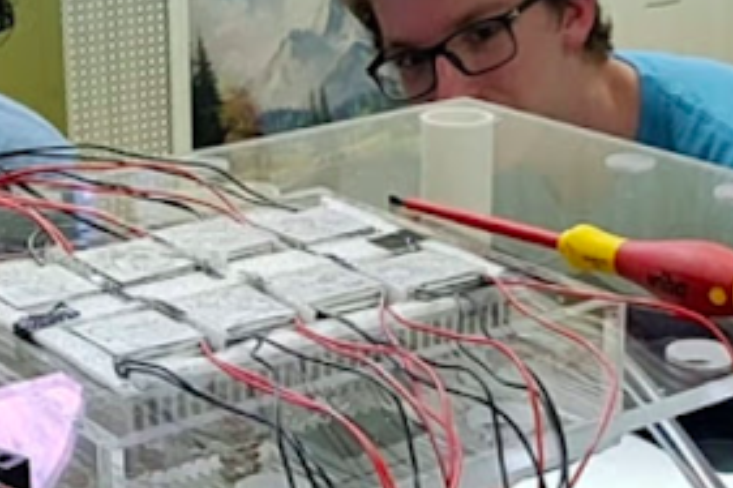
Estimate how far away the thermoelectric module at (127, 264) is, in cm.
85.5
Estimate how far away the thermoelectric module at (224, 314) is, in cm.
78.0
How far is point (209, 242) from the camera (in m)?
0.890
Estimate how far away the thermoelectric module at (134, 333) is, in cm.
75.7
